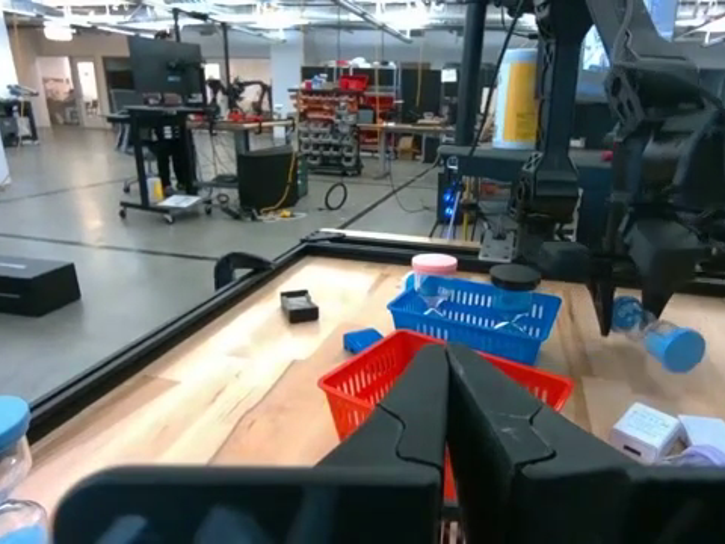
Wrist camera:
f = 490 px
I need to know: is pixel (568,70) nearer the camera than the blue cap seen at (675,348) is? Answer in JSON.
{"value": false}
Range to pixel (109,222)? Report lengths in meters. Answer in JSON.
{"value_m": 4.214}
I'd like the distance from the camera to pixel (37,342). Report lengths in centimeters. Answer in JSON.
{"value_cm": 229.9}
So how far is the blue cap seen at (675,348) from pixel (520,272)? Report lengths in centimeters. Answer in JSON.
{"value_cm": 16.2}
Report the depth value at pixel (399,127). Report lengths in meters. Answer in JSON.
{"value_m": 4.869}
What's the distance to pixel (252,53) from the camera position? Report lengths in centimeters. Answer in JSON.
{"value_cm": 490.5}
